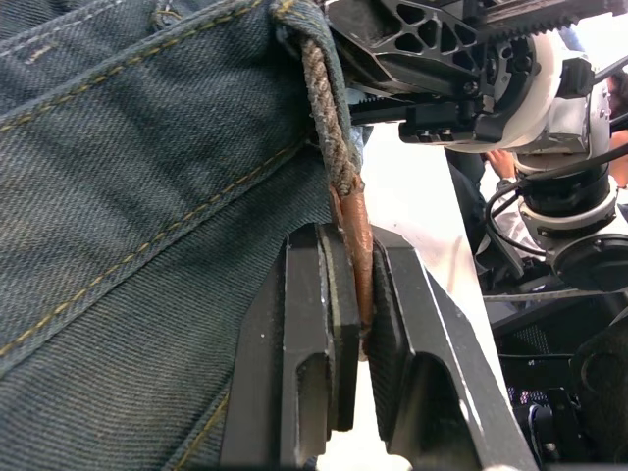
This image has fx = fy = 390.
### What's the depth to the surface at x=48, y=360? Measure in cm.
7.5 cm.

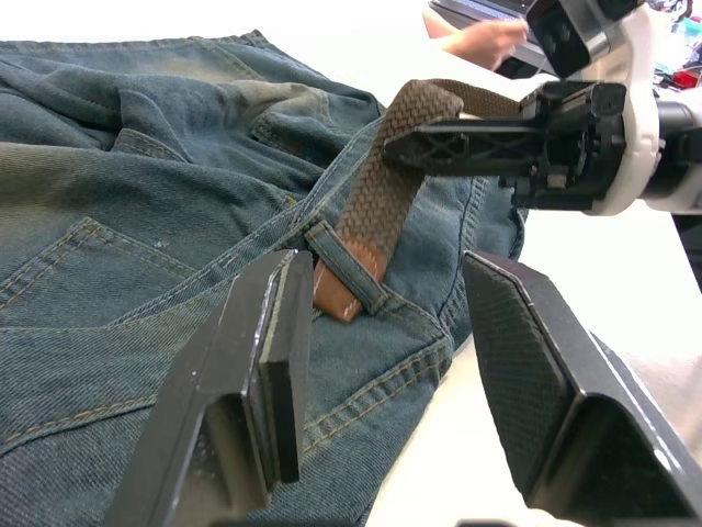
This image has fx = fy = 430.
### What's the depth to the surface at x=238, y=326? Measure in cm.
6.5 cm.

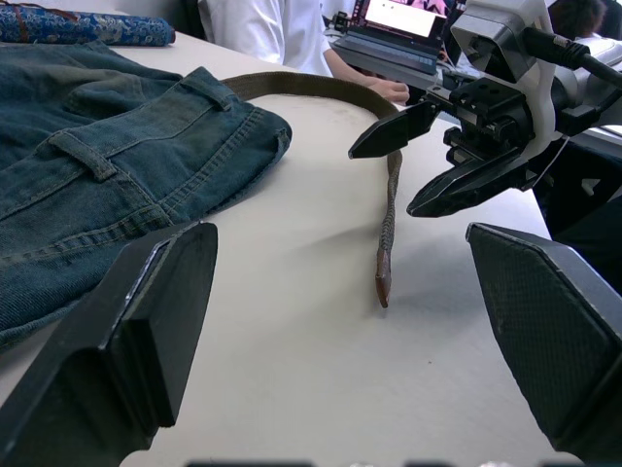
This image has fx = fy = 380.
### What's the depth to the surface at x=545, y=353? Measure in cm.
7.0 cm.

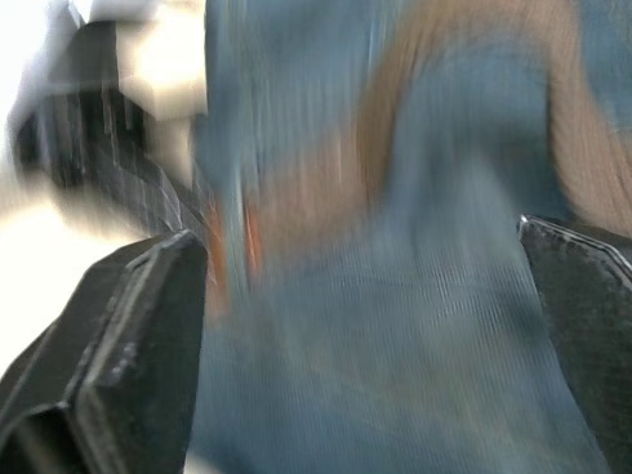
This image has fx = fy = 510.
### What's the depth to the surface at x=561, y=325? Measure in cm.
8.9 cm.

